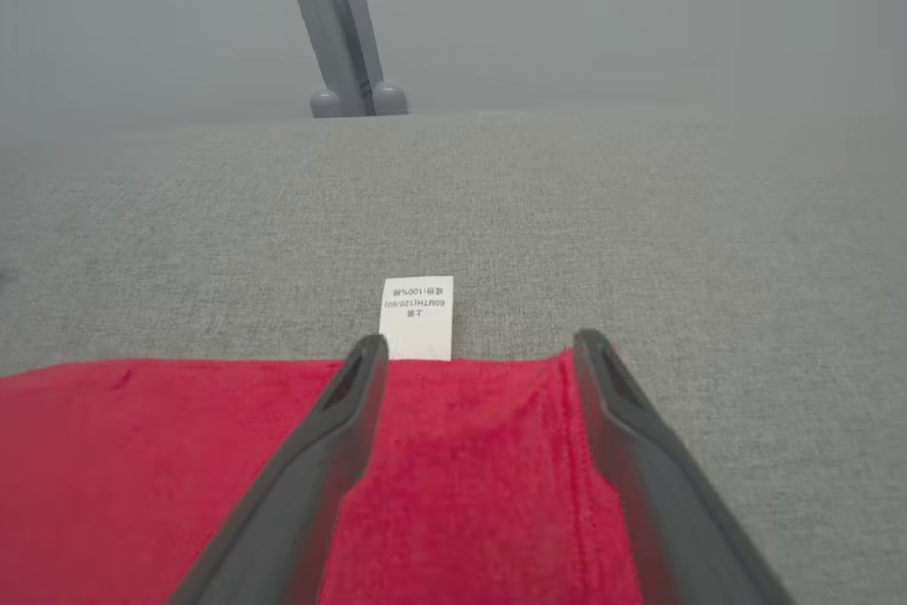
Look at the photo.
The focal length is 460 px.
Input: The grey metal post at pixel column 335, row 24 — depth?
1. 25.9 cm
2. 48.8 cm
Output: 2
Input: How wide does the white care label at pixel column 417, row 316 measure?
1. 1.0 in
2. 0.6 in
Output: 1
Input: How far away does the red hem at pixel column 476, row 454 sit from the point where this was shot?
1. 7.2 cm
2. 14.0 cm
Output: 2
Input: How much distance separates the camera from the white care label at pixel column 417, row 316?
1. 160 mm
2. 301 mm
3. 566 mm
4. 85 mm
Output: 1
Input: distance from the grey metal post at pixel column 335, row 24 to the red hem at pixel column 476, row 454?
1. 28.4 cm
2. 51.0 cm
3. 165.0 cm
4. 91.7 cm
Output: 2
